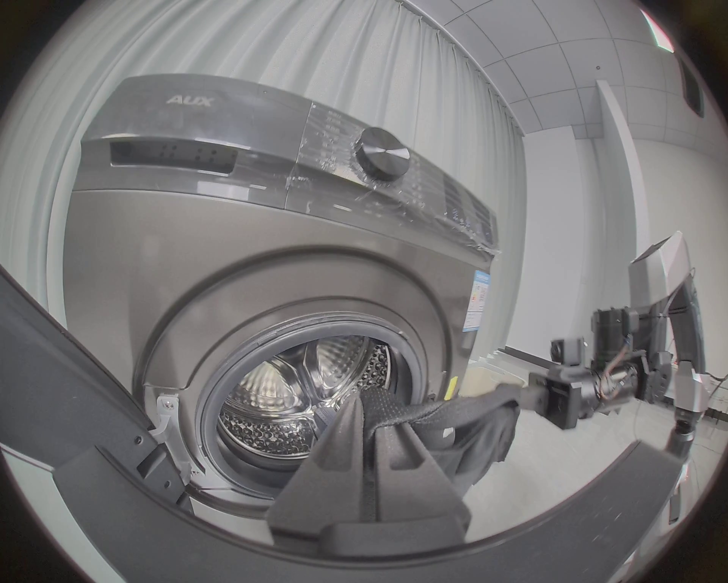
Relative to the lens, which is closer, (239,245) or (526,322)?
(239,245)

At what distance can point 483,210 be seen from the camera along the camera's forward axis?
30.4 cm

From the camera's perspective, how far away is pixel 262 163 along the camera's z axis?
0.420 ft

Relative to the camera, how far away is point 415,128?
2.786 ft

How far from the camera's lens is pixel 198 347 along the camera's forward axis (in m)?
0.140

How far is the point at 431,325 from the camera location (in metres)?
0.285

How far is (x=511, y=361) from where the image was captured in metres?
1.797

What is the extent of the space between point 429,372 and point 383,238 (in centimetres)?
24.1

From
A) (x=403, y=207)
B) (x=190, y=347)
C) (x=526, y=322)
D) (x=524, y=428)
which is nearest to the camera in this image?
(x=190, y=347)

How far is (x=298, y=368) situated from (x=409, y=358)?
34.9cm

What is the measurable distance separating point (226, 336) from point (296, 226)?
0.384 ft

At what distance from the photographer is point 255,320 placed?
0.166 meters

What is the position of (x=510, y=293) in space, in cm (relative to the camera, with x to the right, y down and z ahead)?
(153.2, 2.6, 176.7)

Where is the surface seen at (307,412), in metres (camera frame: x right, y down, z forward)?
(-0.175, 0.374, 0.535)

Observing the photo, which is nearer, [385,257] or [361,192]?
[361,192]

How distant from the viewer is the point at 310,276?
0.185 m

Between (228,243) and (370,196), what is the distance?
0.135 meters
